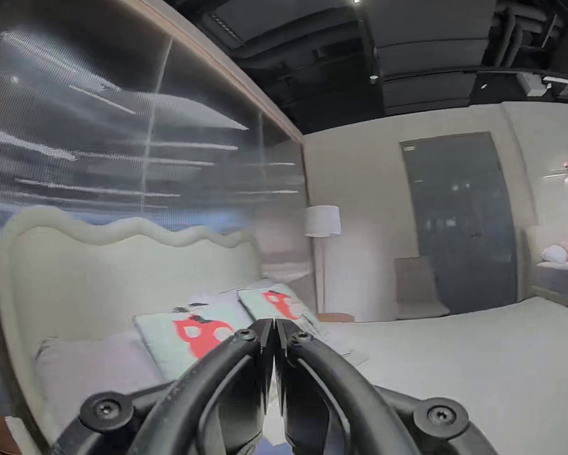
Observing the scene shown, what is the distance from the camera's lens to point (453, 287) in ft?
7.434

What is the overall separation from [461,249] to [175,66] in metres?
3.388

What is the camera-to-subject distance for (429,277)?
1.775 meters

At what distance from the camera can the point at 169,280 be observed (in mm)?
917

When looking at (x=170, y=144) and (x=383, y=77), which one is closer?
(x=170, y=144)

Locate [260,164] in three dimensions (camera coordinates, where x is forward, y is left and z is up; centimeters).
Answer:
(203.9, 21.5, 58.2)

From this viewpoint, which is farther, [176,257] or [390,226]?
[390,226]

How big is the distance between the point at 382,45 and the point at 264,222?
2019 millimetres

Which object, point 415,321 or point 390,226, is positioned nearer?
point 415,321

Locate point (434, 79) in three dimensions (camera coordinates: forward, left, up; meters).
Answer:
(1.924, -1.780, 1.724)

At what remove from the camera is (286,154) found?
2.698 m

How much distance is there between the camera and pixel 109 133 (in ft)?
2.528

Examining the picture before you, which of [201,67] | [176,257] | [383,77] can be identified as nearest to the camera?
[176,257]

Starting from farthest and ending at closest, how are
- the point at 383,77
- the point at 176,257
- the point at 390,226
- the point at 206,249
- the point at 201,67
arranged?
1. the point at 390,226
2. the point at 383,77
3. the point at 201,67
4. the point at 206,249
5. the point at 176,257

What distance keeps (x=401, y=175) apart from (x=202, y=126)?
8.001 ft

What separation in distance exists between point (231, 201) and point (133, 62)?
1108 millimetres

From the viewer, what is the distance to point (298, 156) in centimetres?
307.3

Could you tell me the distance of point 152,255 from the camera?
87.9cm

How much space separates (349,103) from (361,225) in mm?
1863

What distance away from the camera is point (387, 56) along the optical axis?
1.703m

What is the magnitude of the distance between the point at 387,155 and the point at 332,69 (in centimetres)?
163.7

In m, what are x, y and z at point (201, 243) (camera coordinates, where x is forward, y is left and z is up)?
(1.177, 0.444, -0.088)

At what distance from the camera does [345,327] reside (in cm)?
125.2
